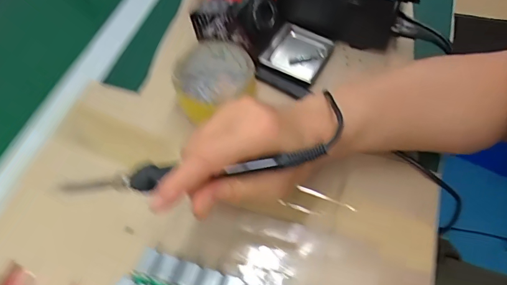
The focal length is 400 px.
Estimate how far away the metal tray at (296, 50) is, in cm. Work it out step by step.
Edge pixels: (271, 40), (325, 64)
Physical size ≈ 7.2 cm
Size in pixels = sqrt((325 - 271)^2 + (64 - 40)^2) = 59 px
Distance from the camera = focal length * physical size / size in pixels = 400 * 7.2 / 59 = 48.8 cm
